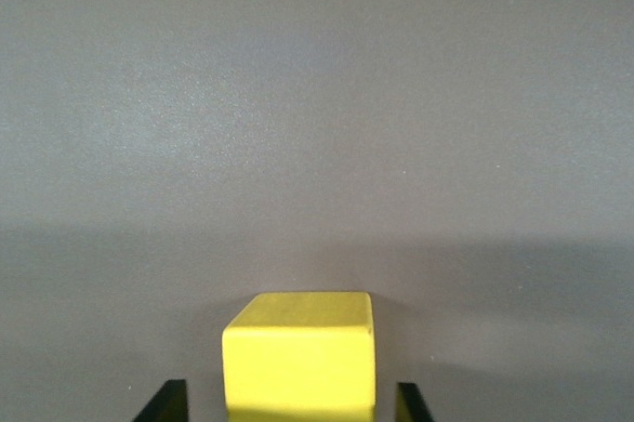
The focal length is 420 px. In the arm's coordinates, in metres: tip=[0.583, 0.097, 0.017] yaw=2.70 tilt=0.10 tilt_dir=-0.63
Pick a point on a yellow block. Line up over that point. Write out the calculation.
Yellow block: at (300, 377)
Going straight down, the gripper lands at: (295, 398)
Gap right in the picture: about 0.006 m
Gap up in the picture: about 0.020 m
Picture right, in the arm's axes = (cos(yaw), sin(yaw)) = (cos(2.70), sin(2.70)) = (-0.904, 0.427)
Picture up, in the arm's axes = (-sin(yaw), cos(yaw)) = (-0.427, -0.904)
Move = gap right * picture right + gap up * picture up = 0.006 * (-0.904, 0.427) + 0.020 * (-0.427, -0.904) = (-0.014, -0.016) m
Target = tip + move = (0.583, 0.097) + (-0.014, -0.016) = (0.569, 0.081) m
Distance to move = sqrt((-0.014)^2 + (-0.016)^2) = 0.021 m
Lined up before the move (within 0.02 m)? 0.021 >= 0.02, so no
